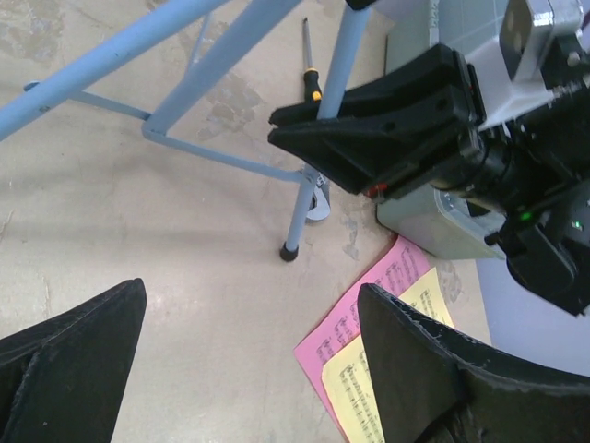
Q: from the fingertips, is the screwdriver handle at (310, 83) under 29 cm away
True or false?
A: False.
